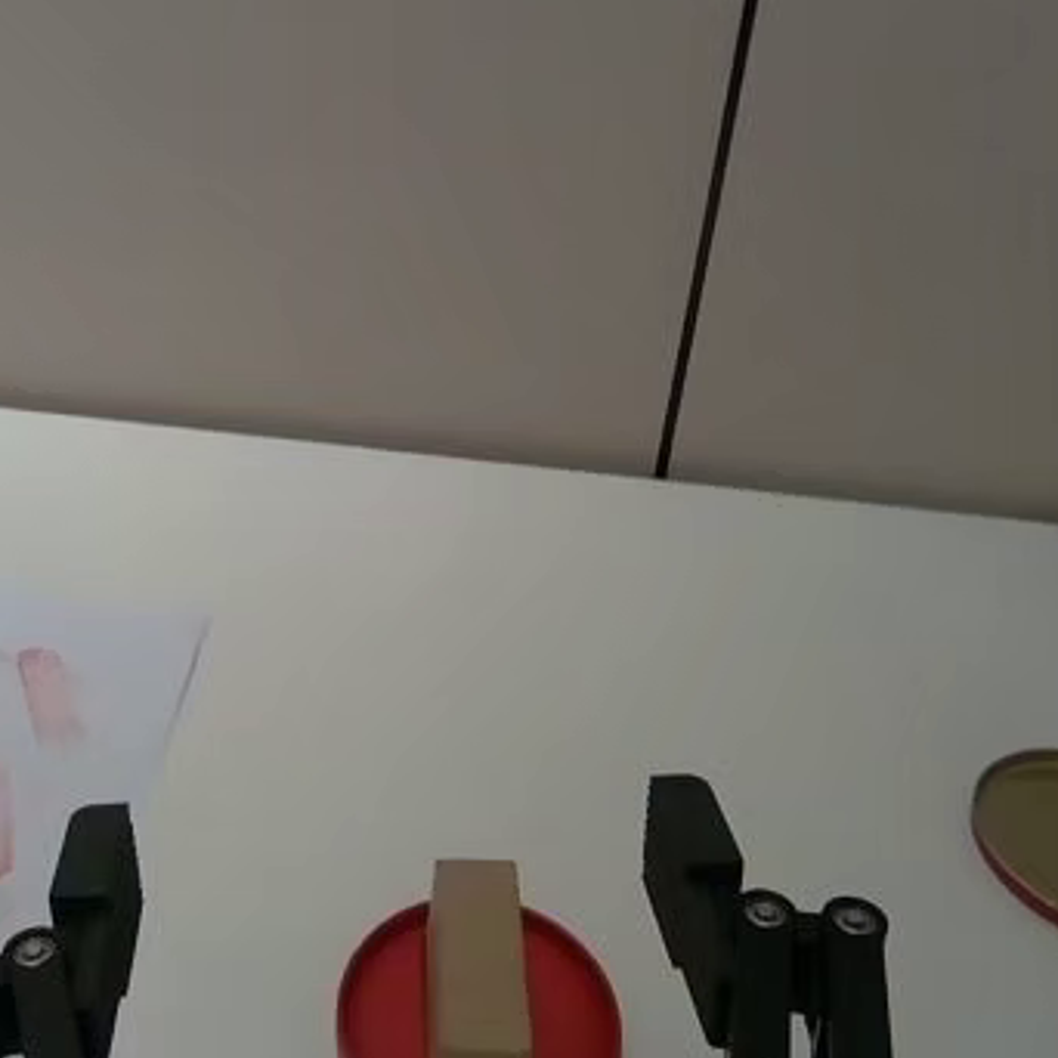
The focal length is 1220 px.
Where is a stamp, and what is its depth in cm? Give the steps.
Pixel: (477, 960)
Endpoints: (431, 968), (524, 968)
Size in pixels = 524 - 431 = 93 px
True size ≈ 1.9 cm
Depth = focal length × true size / size in pixels = 1220 × 1.9 / 93 = 24.9 cm
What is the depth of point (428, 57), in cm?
39.0
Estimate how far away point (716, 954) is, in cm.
15.1
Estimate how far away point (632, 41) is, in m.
0.376
